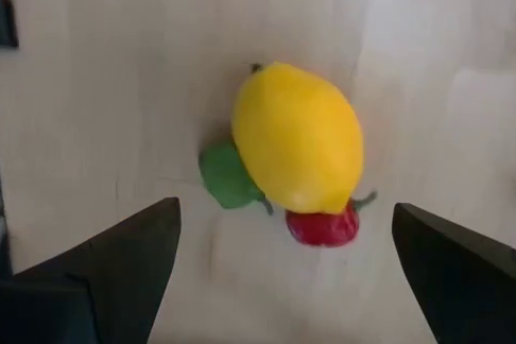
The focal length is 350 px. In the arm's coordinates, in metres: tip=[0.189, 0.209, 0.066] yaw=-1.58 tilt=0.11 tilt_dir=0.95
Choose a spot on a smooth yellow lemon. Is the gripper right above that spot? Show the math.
Smooth yellow lemon: pixel (298, 137)
Where the gripper would land: (291, 182)
Gap right in the image ≈ 0.002 m
Gap up in the image ≈ 0.018 m
Image right, in the arm's axes = (cos(yaw), sin(yaw)) = (cos(-1.58), sin(-1.58)) = (-0.009, -1.000)
Image up, in the arm's axes = (-sin(yaw), cos(yaw)) = (1.000, -0.009)
Move = gap right × image right + gap up × image up = 0.002 × (-0.009, -1.000) + 0.018 × (1.000, -0.009) = (0.018, -0.002) m
Target = tip + move = (0.189, 0.209) + (0.018, -0.002) = (0.207, 0.207) m
Distance to move = √(0.018² + (-0.002)²) = 0.018 m
Lined up (within 0.02 m)? 0.018 < 0.02, so yes
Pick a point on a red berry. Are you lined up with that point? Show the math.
Red berry: pixel (321, 225)
Where the gripper would land: (291, 182)
Gap right in the image ≈ 0.015 m
Gap up in the image ≈ -0.032 m
Image right, in the arm's axes = (cos(yaw), sin(yaw)) = (cos(-1.58), sin(-1.58)) = (-0.009, -1.000)
Image up, in the arm's axes = (-sin(yaw), cos(yaw)) = (1.000, -0.009)
Move = gap right × image right + gap up × image up = 0.015 × (-0.009, -1.000) + (-0.032) × (1.000, -0.009) = (-0.032, -0.015) m
Target = tip + move = (0.189, 0.209) + (-0.032, -0.015) = (0.157, 0.194) m
Distance to move = √((-0.032)² + (-0.015)²) = 0.035 m
Lined up (within 0.02 m)? 0.035 ≥ 0.02, so no
